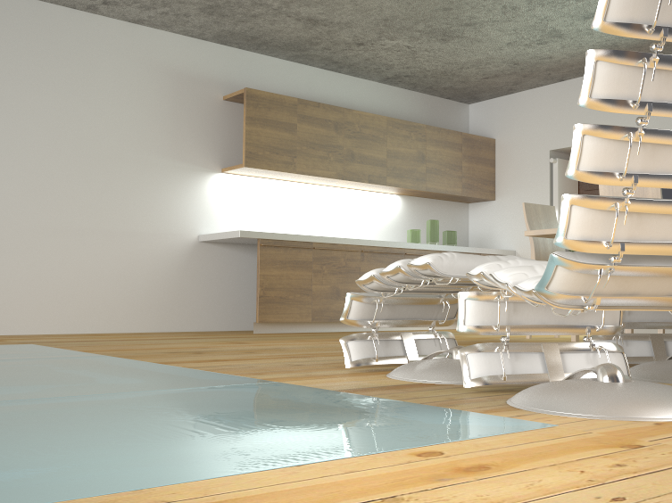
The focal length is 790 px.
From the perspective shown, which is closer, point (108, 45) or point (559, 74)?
point (108, 45)

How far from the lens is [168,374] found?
284cm

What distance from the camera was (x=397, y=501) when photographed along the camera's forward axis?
1063mm

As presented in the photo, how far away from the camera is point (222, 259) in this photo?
6.74m

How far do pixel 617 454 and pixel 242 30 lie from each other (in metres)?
5.65

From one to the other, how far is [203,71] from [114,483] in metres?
5.91

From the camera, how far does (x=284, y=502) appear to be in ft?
3.46

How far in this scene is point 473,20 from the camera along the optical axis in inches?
241

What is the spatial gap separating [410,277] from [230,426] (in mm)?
1193

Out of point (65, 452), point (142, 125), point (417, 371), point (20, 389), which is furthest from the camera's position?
point (142, 125)

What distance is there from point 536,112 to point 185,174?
3.66 meters

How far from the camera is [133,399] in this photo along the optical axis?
2133mm

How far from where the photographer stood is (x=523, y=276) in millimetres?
2080

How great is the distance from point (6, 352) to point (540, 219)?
3833 millimetres

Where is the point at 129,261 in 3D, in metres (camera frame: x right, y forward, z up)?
(-1.61, 6.24, -0.08)

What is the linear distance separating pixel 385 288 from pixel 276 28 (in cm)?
404

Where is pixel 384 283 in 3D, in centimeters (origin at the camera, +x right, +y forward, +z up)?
(17, 285, -11)

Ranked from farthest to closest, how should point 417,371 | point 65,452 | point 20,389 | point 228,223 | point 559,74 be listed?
point 559,74, point 228,223, point 417,371, point 20,389, point 65,452

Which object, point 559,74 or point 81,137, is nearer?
point 81,137

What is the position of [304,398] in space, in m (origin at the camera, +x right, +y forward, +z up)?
(-0.09, 2.18, -0.40)

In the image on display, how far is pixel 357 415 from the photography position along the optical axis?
186 cm

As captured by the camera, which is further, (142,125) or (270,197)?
(270,197)

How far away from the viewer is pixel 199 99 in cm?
668
